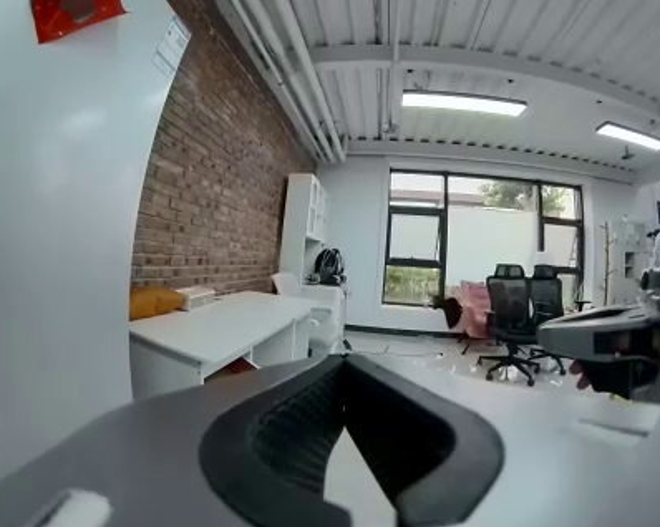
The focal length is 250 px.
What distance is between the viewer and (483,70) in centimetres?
150.4

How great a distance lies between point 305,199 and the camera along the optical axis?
246.4 cm

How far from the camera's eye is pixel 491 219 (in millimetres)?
3582

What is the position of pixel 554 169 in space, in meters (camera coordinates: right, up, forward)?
(3.744, 1.483, 3.099)

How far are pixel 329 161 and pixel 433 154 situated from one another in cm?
161.0

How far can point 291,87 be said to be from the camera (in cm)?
194.9

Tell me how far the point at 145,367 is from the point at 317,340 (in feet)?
4.216

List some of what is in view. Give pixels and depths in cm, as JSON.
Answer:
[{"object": "desk", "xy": [218, 332], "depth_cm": 93.1}]

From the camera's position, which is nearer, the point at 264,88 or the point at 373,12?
the point at 373,12

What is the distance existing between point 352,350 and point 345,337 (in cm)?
47.4

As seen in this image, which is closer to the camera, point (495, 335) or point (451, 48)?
point (451, 48)

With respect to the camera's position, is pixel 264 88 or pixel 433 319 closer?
pixel 264 88

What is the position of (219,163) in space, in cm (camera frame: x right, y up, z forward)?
(-72.0, 63.6, 147.5)

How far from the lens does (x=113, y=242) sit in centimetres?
35.2

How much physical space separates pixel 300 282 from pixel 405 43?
2.419m

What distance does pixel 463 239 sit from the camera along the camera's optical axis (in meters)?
3.654

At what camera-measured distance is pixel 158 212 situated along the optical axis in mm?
1075

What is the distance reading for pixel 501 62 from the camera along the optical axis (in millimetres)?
1449
